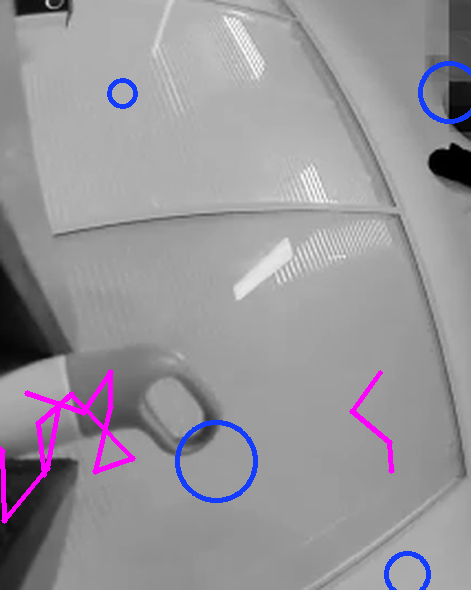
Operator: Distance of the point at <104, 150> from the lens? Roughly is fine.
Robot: approximately 953 mm
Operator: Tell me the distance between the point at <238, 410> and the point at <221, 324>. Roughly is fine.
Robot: approximately 230 mm
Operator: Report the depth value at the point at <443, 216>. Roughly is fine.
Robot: approximately 1567 mm
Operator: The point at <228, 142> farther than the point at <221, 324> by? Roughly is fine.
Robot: approximately 246 mm
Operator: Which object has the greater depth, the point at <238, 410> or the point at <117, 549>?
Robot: the point at <238, 410>
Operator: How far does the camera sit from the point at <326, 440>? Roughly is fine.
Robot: approximately 892 mm
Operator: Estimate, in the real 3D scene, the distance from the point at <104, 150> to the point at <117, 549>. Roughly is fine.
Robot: approximately 1048 mm
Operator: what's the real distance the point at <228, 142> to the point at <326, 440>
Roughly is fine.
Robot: approximately 989 mm
